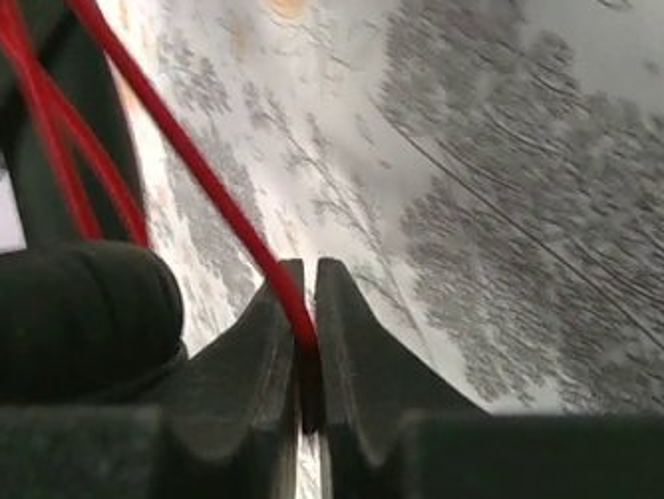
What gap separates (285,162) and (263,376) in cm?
16.0

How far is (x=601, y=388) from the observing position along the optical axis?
136 mm

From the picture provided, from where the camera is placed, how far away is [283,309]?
0.12 m

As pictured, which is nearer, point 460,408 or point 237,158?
point 460,408

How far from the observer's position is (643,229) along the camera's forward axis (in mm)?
115

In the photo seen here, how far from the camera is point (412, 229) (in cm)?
18.1

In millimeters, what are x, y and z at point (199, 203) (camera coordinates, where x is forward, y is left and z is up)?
(370, 63, 22)

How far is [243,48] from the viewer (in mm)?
251

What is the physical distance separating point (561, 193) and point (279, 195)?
0.469 feet

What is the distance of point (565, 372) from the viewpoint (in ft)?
0.47

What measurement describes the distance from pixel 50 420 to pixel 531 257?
0.388 ft

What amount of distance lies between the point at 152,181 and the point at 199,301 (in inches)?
3.36

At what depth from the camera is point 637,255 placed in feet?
0.39

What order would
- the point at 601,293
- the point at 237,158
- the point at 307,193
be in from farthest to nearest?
the point at 237,158 > the point at 307,193 > the point at 601,293

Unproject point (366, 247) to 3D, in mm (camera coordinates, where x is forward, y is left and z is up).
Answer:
(208, -9, 1)

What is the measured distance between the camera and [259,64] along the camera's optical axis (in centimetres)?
24.2

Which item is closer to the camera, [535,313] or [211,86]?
[535,313]

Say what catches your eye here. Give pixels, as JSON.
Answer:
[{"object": "thin red cable", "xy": [148, 92]}]
